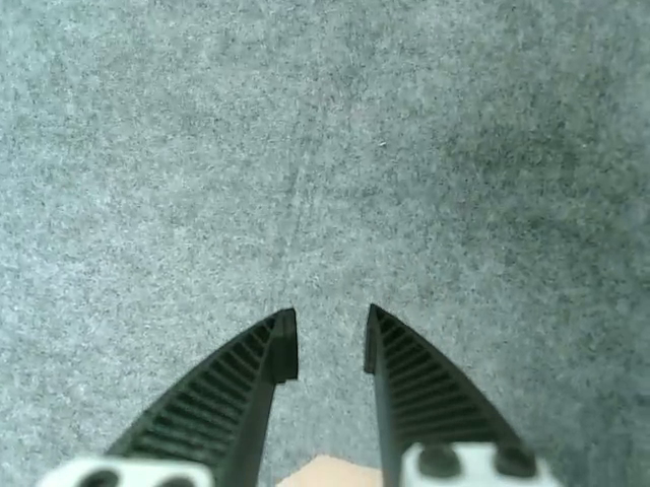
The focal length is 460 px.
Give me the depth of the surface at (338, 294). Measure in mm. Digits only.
230
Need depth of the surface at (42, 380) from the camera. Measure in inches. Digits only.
9.0
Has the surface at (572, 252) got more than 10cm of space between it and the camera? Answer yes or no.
Yes
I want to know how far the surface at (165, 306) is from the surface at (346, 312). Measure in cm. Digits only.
9.0
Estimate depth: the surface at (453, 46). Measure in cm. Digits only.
21.8
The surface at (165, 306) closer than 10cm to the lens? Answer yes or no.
No
